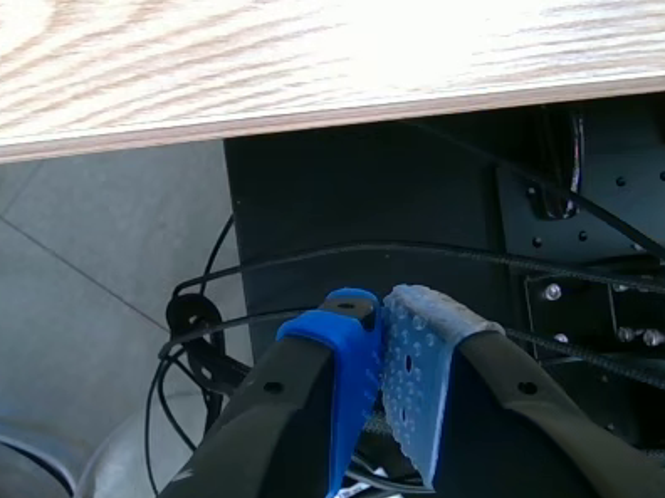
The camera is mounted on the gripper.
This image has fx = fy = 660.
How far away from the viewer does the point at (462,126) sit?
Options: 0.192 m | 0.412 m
0.412 m
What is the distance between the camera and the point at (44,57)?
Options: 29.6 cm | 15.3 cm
15.3 cm
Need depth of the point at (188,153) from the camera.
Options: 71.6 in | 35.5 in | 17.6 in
35.5 in
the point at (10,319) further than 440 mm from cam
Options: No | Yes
Yes
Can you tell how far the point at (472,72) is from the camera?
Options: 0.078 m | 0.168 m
0.168 m
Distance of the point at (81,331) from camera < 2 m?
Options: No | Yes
Yes
